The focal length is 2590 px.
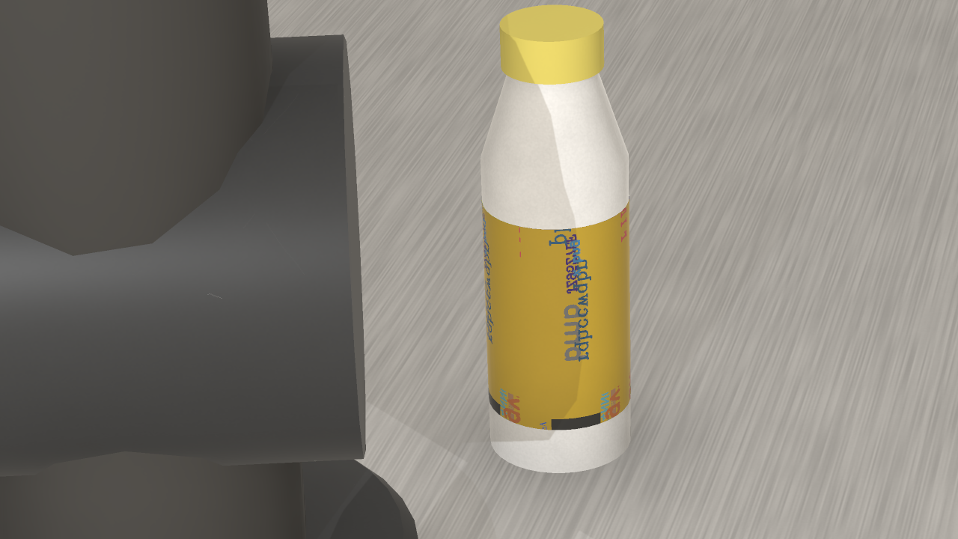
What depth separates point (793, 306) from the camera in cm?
88.2

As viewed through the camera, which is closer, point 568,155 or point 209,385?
point 209,385

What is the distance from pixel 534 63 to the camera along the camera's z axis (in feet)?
2.418

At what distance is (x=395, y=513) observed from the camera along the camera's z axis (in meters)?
0.702

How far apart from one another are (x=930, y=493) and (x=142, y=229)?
0.282m

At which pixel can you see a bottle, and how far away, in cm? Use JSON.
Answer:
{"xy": [556, 248], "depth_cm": 75.4}

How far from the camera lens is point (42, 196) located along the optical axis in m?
0.592

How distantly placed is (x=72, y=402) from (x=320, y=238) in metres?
0.072

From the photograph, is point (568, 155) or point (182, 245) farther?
point (568, 155)

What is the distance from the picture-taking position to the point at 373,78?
1081 mm

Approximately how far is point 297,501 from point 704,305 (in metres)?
0.248

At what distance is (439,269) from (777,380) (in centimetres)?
14.2

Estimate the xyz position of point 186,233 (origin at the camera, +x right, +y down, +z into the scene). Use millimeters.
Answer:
(-68, -8, 602)

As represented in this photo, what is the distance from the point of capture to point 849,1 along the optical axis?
114.4 centimetres

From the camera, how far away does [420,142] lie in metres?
1.019

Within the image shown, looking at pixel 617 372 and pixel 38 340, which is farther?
pixel 617 372

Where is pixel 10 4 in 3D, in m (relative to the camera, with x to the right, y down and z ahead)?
(-0.101, -0.057, 0.558)

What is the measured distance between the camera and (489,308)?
778 millimetres
